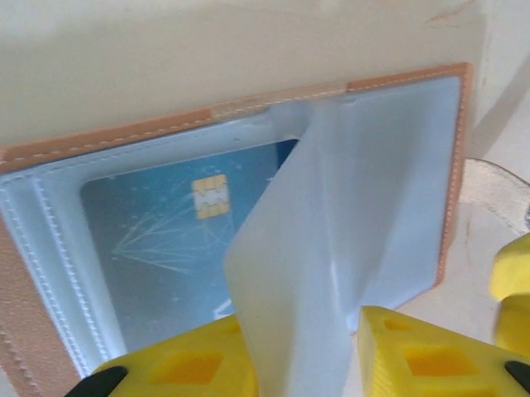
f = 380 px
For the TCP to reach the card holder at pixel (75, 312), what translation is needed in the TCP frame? Should be 0.056 m to the left, 0.007 m up and 0.004 m back.
